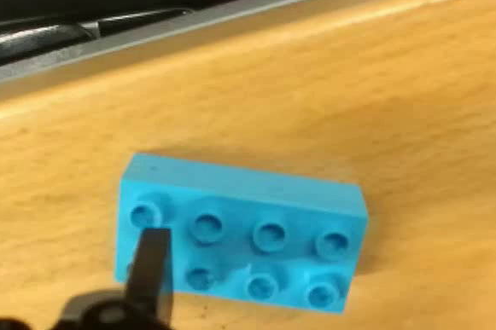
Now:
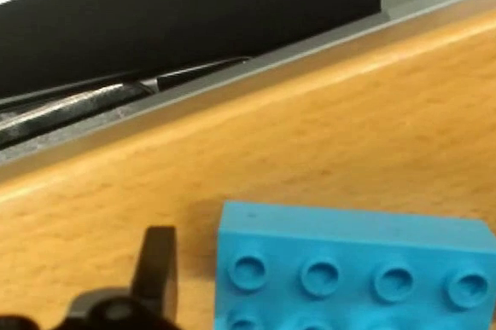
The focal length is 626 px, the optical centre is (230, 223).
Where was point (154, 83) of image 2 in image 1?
[94, 26]
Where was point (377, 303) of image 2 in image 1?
[255, 252]
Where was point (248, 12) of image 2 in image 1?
out of view
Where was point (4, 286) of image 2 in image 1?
out of view
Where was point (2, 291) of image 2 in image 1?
out of view
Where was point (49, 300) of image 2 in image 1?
out of view
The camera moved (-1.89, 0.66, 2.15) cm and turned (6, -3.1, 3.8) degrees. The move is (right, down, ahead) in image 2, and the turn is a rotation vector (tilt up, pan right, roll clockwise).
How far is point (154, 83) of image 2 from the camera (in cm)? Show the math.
Same point in image 1: (94, 26)
Lens distortion: small
Corrected for the turn = (94, 26) rotated by (-6, 3.1, -3.8) degrees = (122, 106)
Disparity in x = 122 - 154 = -32 px
Pixels from centre = 122 - 230 = -108 px
Depth = (focal length · move right - pixels from centre · move ahead) / disparity = (626 · (-1.89) - (-108) · 2.15) / (-32) = (-1183.14 - (-232.2)) / (-32) = -950.94 / (-32) = 29.7 cm
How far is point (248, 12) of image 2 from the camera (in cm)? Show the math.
Same point in image 1: out of view, so can't triangulate
Depth ≈ 27.8 cm
